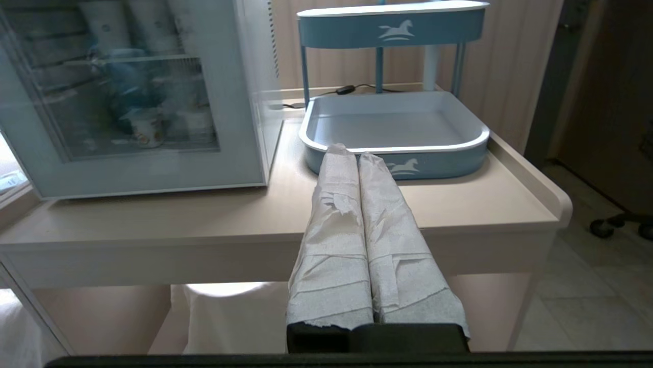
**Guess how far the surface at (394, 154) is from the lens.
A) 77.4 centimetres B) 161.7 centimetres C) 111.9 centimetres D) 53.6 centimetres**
D)

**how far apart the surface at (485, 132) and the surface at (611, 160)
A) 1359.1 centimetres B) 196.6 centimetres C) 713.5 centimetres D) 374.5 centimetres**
B)

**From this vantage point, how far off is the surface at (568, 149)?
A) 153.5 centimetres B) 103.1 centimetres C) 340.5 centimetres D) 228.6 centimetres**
D)

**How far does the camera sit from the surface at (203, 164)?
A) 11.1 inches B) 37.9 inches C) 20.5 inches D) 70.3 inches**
C)

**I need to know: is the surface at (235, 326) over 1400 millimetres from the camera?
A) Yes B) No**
B)

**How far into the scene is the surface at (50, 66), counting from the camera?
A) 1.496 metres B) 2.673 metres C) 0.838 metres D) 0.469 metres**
D)

